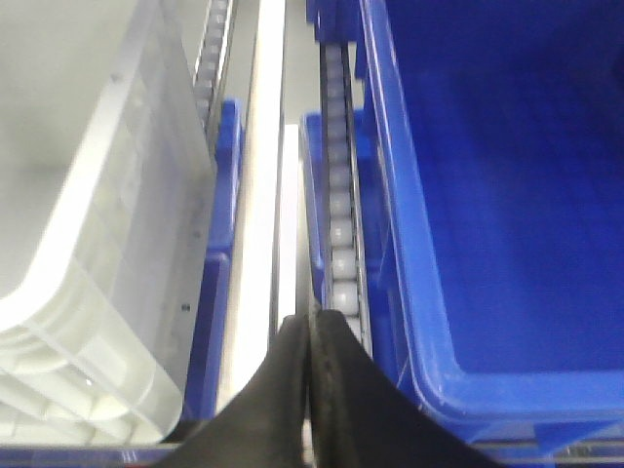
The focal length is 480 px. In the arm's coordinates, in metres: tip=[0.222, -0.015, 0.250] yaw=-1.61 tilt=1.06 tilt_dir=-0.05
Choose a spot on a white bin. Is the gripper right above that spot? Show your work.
White bin: pixel (107, 168)
Spot straight below the gripper: (312, 338)
Gap right in the image: about -0.097 m
Gap up in the image: about 0.114 m
Image right, in the arm's axes = (cos(yaw), sin(yaw)) = (cos(-1.61), sin(-1.61)) = (-0.039, -0.999)
Image up, in the arm's axes = (-sin(yaw), cos(yaw)) = (0.999, -0.039)
Move = gap right * image right + gap up * image up = -0.097 * (-0.039, -0.999) + 0.114 * (0.999, -0.039) = (0.118, 0.092) m
New position = tip + move = (0.222, -0.015) + (0.118, 0.092) = (0.340, 0.077) m
Length of the move = sqrt(0.118^2 + 0.092^2) = 0.150 m
Lined up (within 0.02 m)? 0.150 >= 0.02, so no
